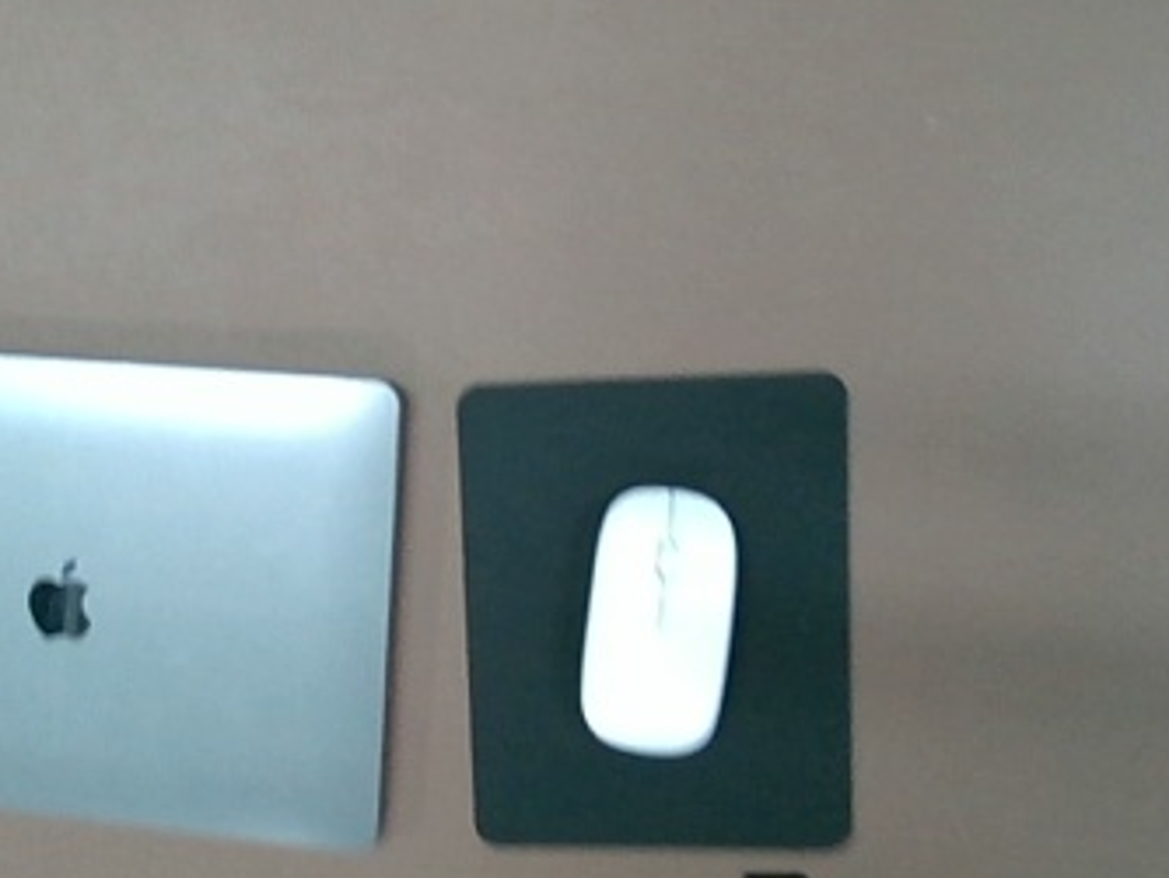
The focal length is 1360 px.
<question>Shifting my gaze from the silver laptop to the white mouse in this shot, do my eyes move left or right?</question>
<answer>Right.</answer>
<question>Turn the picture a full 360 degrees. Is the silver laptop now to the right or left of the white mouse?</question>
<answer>Left.</answer>
